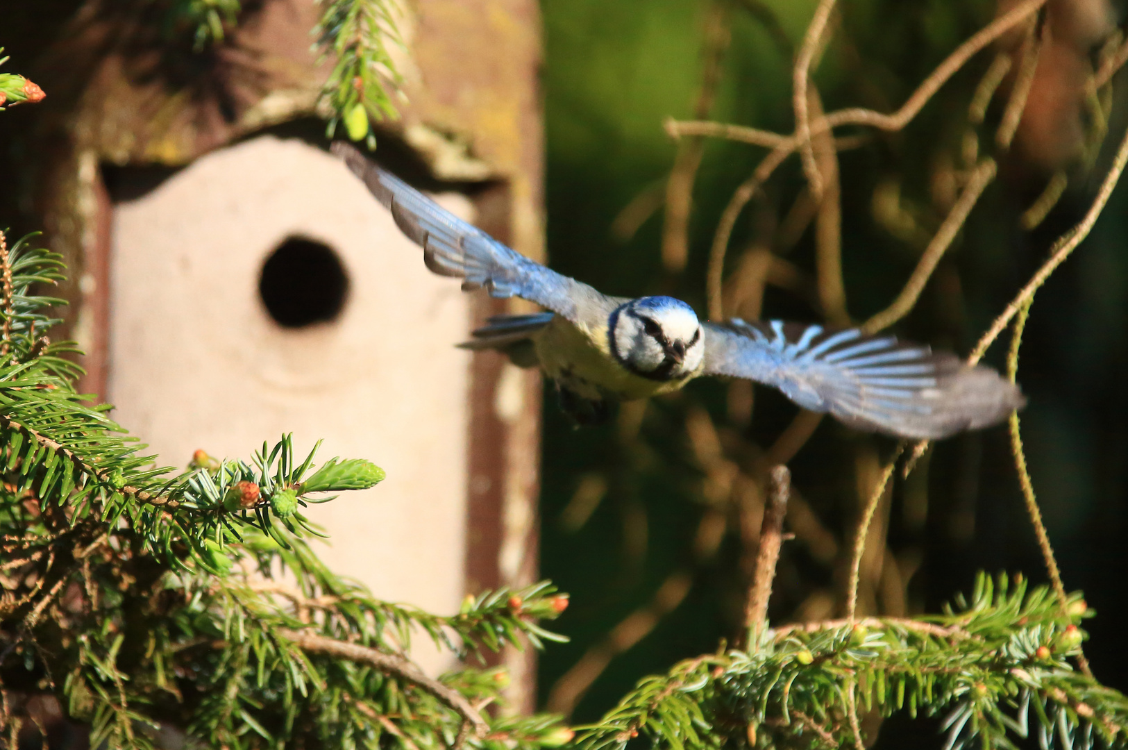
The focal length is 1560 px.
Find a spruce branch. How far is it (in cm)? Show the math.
Location: (391, 669)
Edges: (281, 630), (489, 726)
Span in pixels = √((489 - 281)² + (726 - 630)²) = 229 px
Real span ≈ 5.9 cm
Depth = focal length · real span / span in pixels = 1560 · 5.9 / 229 = 40.2 cm
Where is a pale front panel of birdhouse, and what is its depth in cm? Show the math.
Location: (302, 371)
Edges: (167, 182), (460, 596)
Span in pixels = √((460 - 167)² + (596 - 182)²) = 507 px
Real span ≈ 17.1 cm
Depth = focal length · real span / span in pixels = 1560 · 17.1 / 507 = 52.6 cm
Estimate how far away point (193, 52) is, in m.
0.50
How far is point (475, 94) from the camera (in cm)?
52.6
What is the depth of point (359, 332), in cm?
53.3
